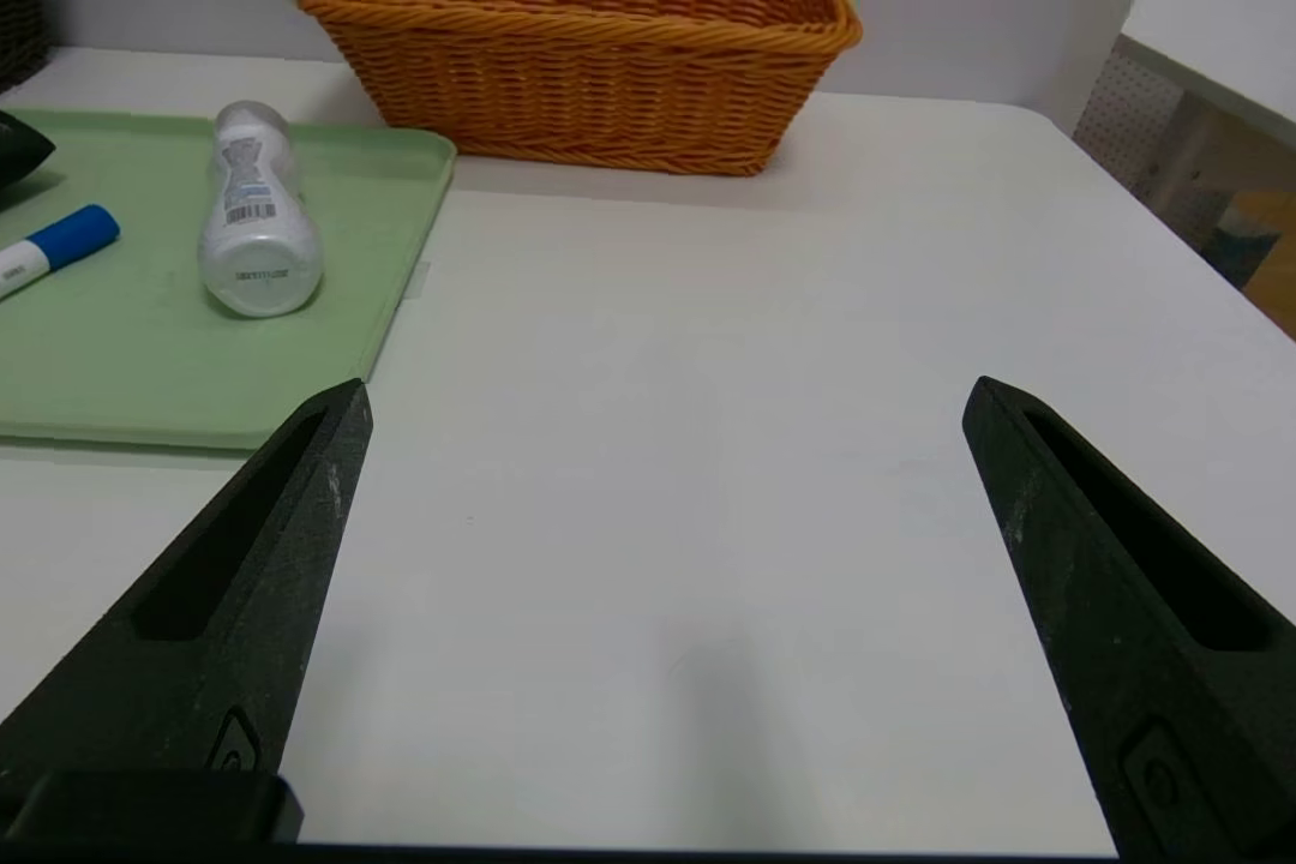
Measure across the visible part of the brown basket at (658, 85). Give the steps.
True size ~ 24.4 cm
Edges: (364, 87), (813, 87)
Size in pixels = 813 - 364 = 449 px
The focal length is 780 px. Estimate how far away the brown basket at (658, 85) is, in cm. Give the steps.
Distance = focal length * true size / size in pixels = 780 * 24.4 / 449 = 42.4 cm
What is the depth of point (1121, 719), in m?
0.079
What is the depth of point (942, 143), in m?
0.513
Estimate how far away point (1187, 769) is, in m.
0.069
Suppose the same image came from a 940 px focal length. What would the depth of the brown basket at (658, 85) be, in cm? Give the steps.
Distance = focal length * true size / size in pixels = 940 * 24.4 / 449 = 51.1 cm
